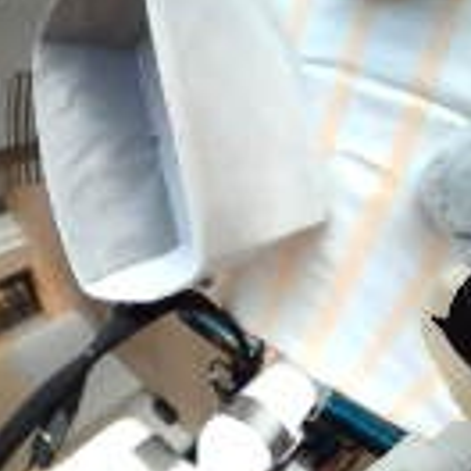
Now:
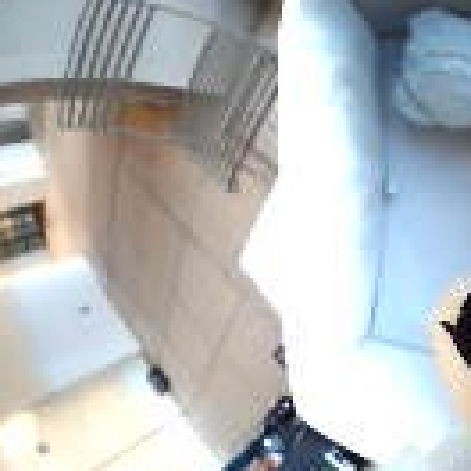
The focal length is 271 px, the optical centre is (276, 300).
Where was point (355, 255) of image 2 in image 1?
[116, 182]
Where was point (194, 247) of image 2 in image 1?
hidden
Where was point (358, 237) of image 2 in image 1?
[117, 171]
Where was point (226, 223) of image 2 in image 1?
hidden
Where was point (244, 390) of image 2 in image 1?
hidden
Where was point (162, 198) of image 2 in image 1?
hidden
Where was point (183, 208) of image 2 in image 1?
hidden
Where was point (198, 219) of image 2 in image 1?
hidden
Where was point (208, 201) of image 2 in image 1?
hidden
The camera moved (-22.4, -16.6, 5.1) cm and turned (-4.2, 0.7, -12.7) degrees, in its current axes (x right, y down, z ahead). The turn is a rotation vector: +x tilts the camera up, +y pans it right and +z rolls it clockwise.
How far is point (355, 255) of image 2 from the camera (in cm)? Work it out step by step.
In image 1: (116, 182)
Lens distortion: too large to triangulate
Depth ≈ 21.8 cm
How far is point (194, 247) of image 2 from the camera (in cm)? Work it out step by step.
In image 1: hidden, so can't triangulate
Depth ≈ 183.9 cm
